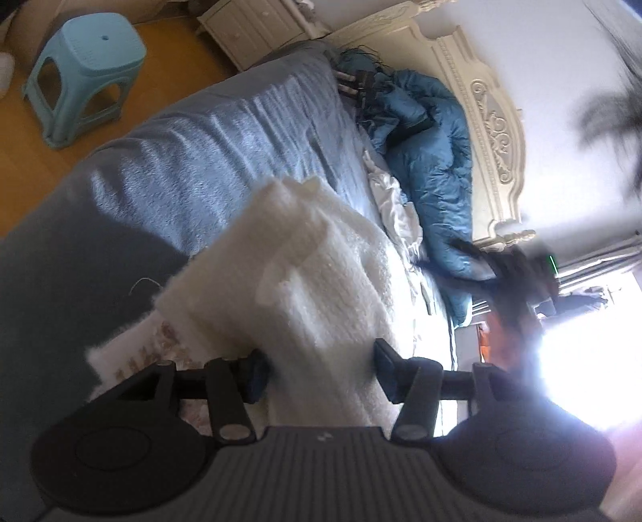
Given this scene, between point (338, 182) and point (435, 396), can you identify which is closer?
point (435, 396)

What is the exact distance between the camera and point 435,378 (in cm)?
8.6

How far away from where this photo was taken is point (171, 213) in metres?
0.288

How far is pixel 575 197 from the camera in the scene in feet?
5.150

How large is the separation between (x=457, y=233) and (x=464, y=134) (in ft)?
1.807

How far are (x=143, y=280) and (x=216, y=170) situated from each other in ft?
0.623

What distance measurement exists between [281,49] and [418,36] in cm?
70.7

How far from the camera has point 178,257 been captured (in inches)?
11.21

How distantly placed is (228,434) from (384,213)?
1.001 meters

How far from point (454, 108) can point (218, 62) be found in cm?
122.4

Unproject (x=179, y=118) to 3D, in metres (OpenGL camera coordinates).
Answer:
(-0.201, 0.214, -0.334)

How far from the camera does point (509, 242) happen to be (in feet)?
6.184

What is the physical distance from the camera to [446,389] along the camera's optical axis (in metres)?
0.085

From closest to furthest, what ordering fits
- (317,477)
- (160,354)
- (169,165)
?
(317,477) < (160,354) < (169,165)

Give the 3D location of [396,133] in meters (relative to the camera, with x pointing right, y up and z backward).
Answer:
(0.320, 0.629, -1.211)

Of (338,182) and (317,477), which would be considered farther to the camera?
(338,182)

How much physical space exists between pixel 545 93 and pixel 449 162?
88.7 cm

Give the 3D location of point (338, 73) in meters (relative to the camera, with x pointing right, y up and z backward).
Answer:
(0.052, 0.806, -1.005)

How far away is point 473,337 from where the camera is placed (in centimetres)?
215.5

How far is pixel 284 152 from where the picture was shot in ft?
1.740

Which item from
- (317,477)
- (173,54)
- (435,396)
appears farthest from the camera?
(173,54)

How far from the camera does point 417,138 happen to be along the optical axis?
1182 millimetres

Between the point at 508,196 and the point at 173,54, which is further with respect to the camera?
the point at 508,196
